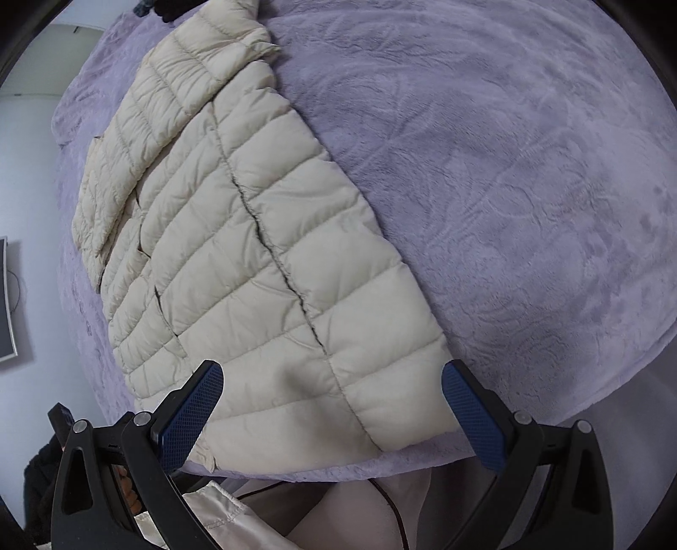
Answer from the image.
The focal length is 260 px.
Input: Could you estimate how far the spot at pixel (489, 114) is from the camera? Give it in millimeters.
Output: 103 millimeters
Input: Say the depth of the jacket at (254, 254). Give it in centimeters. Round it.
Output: 15 centimeters
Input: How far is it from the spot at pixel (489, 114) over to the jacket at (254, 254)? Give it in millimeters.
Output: 163 millimeters
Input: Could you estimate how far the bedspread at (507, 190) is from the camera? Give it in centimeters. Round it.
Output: 11 centimeters
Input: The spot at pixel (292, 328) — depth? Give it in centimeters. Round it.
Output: 15 centimeters
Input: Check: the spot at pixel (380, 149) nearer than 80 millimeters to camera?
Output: no
